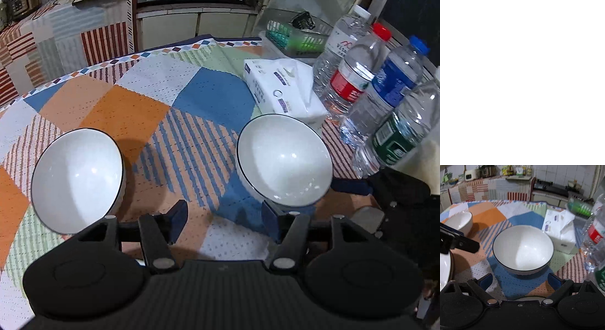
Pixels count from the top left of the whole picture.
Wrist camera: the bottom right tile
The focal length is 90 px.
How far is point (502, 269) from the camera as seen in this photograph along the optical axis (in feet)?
0.691

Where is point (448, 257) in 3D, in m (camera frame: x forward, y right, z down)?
(0.171, -0.173, 0.021)

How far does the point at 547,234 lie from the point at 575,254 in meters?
0.119

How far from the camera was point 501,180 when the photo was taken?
3.019ft

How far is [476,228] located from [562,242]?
0.277 meters

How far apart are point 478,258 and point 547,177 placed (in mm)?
1510

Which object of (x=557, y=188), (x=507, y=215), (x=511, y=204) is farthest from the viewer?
(x=557, y=188)

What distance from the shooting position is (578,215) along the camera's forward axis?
0.933 feet

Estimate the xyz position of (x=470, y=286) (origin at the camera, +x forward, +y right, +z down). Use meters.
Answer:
(0.072, -0.047, 0.035)

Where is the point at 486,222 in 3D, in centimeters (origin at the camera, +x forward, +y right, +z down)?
(32.4, -13.0, -9.2)

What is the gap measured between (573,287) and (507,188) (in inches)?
48.16

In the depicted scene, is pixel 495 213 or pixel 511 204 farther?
pixel 511 204

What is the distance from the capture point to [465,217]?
280 mm

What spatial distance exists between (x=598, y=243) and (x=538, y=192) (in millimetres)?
1049

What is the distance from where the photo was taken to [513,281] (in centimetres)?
19.3

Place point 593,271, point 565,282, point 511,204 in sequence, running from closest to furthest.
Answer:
point 565,282
point 593,271
point 511,204

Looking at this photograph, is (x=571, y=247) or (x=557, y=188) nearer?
(x=571, y=247)

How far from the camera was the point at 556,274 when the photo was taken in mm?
206

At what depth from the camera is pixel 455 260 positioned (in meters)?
0.215

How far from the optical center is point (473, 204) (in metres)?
0.439

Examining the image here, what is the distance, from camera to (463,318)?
0.033 m

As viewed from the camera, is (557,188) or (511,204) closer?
(511,204)

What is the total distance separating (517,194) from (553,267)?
1097 millimetres
